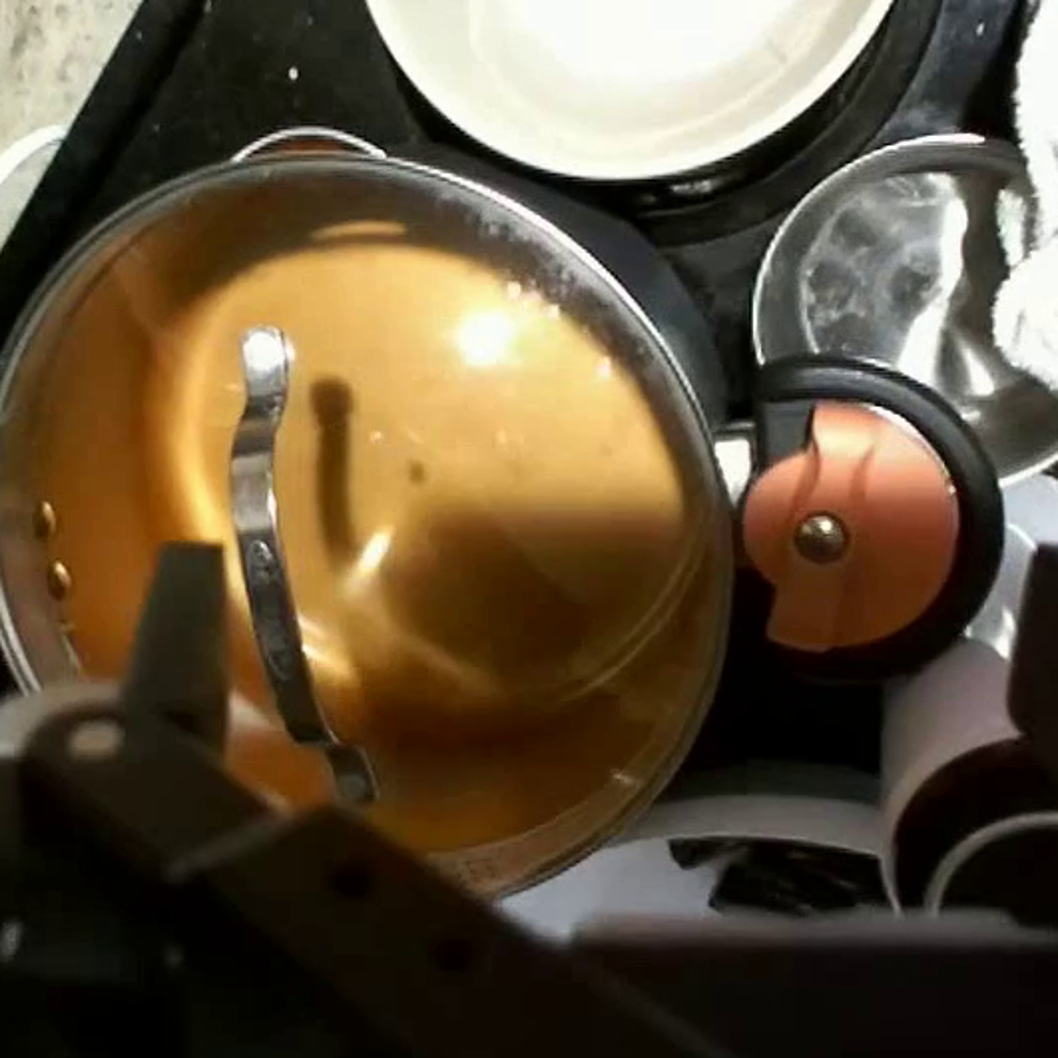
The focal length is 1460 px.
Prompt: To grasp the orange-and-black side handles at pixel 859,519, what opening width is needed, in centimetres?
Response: 6.3cm

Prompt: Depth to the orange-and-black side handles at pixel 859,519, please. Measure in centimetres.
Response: 36.5cm

